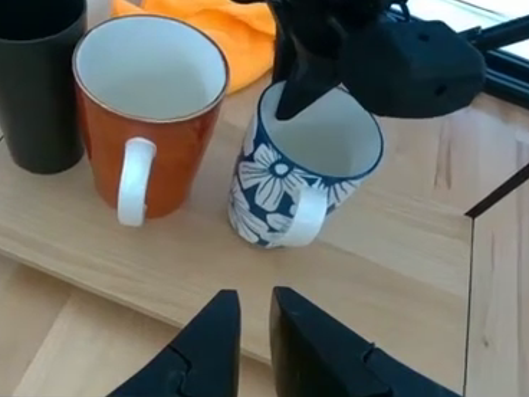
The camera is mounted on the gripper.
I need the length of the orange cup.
13.8 cm
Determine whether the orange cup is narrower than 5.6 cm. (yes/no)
No
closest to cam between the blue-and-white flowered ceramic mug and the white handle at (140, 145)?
The white handle
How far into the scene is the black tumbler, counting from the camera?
30.1 cm
